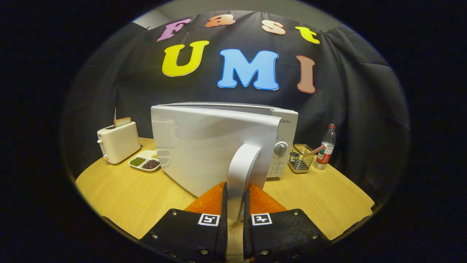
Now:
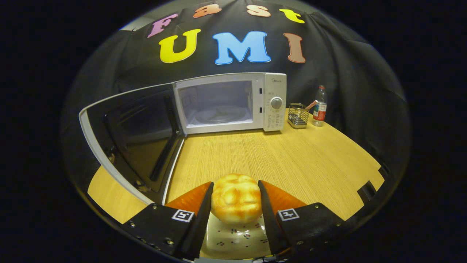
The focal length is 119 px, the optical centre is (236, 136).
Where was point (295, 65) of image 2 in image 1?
[303, 95]
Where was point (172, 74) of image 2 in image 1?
[173, 89]
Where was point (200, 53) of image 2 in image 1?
[203, 70]
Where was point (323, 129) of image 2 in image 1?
[325, 173]
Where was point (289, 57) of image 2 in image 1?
[299, 86]
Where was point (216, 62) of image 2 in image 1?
[219, 84]
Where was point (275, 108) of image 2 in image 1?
[277, 155]
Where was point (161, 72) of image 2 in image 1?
[161, 84]
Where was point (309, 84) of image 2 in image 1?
[316, 119]
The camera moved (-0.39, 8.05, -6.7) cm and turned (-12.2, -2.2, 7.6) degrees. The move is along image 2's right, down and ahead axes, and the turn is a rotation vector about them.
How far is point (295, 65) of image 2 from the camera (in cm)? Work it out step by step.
In image 1: (303, 95)
Lens distortion: too large to triangulate
Estimated depth ≈ 56.6 cm
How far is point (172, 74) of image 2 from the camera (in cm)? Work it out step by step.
In image 1: (173, 89)
Lens distortion: too large to triangulate
Estimated depth ≈ 57.9 cm
